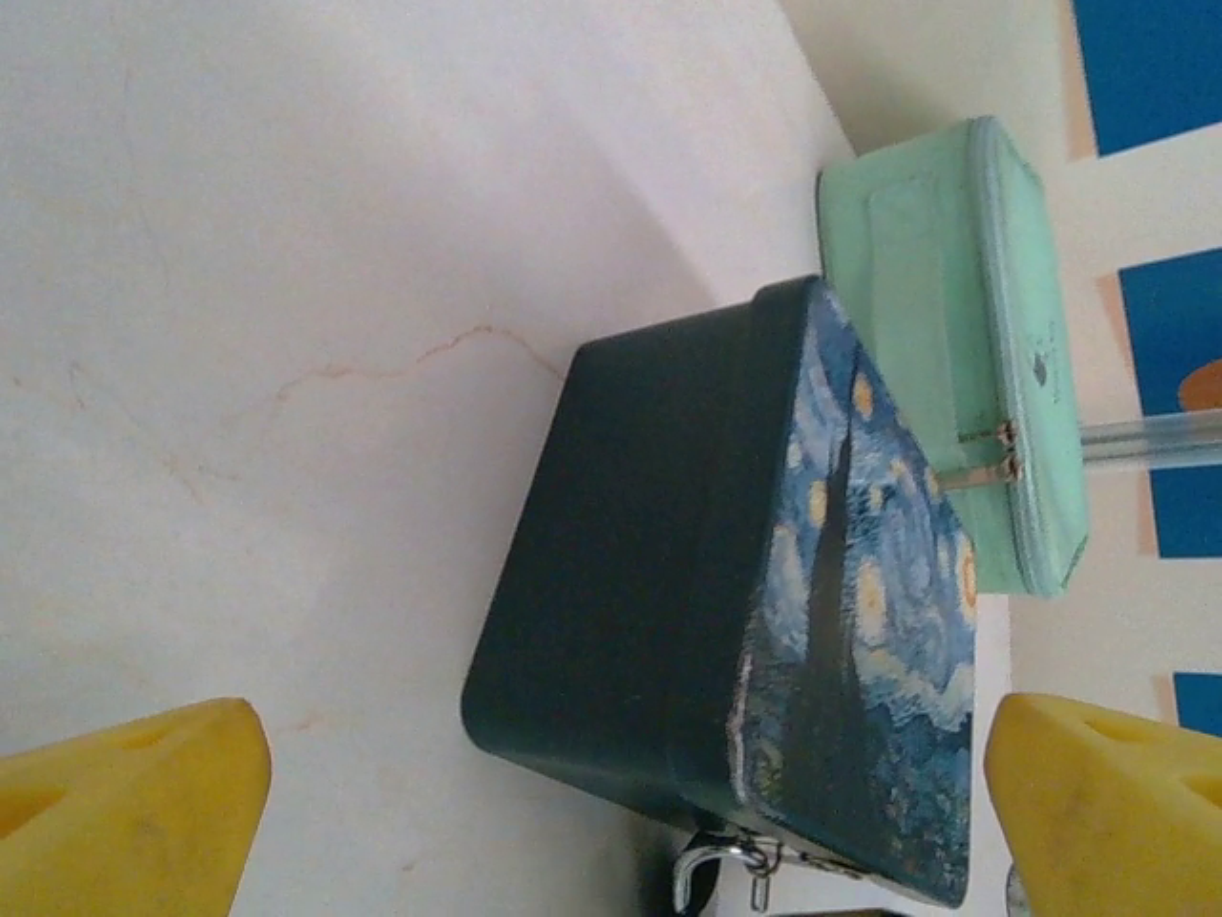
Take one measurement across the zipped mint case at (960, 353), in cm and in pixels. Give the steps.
True size ≈ 23.8 cm
Edges: (913, 140), (1014, 593)
Size in the image = sqrt((1014 - 913)^2 + (593 - 140)^2) = 464 px
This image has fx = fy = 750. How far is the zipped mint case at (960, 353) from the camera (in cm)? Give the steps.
Depth = focal length * true size / size in the image = 750 * 23.8 / 464 = 38.5 cm
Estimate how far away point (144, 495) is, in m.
0.128
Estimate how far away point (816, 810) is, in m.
0.158
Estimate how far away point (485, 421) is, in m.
0.195
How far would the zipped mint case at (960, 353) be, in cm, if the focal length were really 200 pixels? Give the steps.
Depth = focal length * true size / size in the image = 200 * 23.8 / 464 = 10.3 cm
